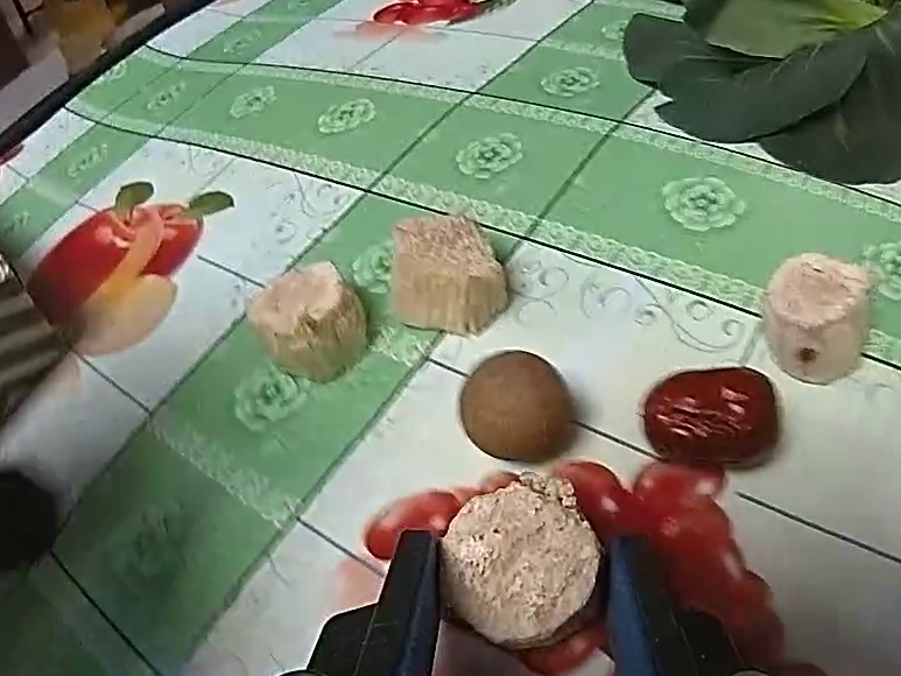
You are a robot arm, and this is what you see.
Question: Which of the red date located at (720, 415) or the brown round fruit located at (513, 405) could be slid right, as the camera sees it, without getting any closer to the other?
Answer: the red date

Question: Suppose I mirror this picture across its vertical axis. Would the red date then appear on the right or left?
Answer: left

